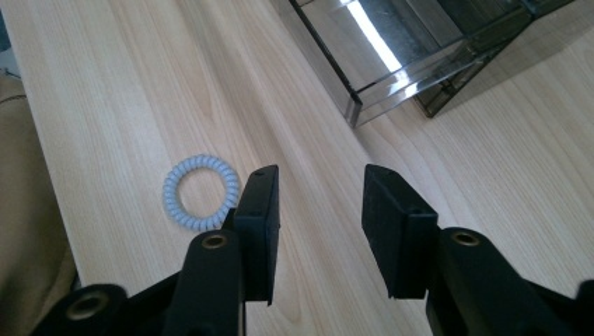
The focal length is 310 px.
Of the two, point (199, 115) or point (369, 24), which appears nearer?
point (199, 115)

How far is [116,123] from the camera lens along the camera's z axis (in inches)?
8.89

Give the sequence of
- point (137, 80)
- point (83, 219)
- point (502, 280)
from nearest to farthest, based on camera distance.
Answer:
1. point (502, 280)
2. point (83, 219)
3. point (137, 80)

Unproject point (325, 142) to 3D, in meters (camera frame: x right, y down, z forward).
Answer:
(0.021, -0.019, 0.224)

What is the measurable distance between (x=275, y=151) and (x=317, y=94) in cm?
5.6

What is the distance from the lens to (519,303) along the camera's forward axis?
0.165 feet

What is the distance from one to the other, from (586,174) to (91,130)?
363 millimetres

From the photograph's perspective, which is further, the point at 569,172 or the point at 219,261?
the point at 569,172

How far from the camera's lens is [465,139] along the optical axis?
225 millimetres

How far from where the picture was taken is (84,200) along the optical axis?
21.1 centimetres

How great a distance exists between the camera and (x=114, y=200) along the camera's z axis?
211 millimetres

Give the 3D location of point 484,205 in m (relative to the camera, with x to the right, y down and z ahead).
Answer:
(0.132, 0.026, 0.213)

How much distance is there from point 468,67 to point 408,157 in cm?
7.2

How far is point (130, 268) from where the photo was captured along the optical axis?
20.0 cm

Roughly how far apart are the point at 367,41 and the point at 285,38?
67 millimetres

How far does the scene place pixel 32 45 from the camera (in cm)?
24.1

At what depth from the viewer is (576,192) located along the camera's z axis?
0.216 m
